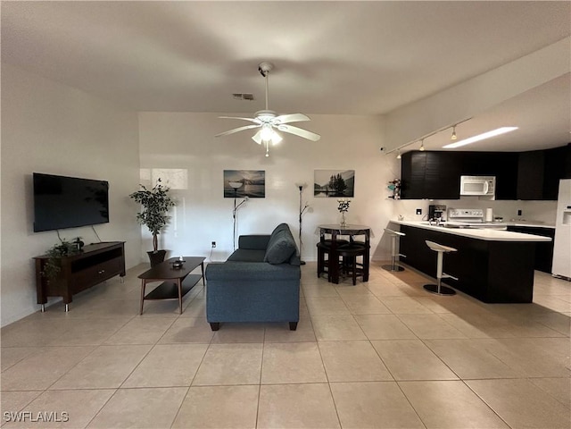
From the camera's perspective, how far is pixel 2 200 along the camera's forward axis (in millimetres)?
2689

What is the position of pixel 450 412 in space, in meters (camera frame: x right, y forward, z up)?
(1.09, 1.62, -1.30)

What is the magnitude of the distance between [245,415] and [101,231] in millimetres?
3919

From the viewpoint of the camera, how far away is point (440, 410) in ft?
5.38

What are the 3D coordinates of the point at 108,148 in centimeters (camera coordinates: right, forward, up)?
(-309, 430, 114)

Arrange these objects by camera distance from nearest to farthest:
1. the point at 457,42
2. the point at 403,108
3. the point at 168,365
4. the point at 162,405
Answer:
the point at 162,405, the point at 168,365, the point at 457,42, the point at 403,108

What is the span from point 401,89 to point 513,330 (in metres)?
3.33

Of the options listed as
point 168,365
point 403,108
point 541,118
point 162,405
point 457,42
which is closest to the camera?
point 162,405

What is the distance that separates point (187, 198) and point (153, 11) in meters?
3.61

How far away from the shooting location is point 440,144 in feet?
15.0

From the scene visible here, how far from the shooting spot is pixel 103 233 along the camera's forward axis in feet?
13.6

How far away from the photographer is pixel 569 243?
4.14 meters

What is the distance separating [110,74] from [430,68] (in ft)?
13.4

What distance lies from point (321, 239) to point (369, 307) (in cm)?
154

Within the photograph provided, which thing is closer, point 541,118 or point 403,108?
point 541,118

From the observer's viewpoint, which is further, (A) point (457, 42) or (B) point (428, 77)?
(B) point (428, 77)

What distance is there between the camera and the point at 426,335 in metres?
2.53

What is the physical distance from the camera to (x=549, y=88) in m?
2.33

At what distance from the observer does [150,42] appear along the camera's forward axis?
2.55m

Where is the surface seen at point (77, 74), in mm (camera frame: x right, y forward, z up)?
(-2734, 3232, 1832)

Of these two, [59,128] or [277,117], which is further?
[59,128]

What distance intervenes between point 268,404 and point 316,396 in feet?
1.13

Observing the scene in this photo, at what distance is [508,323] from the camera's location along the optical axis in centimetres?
276
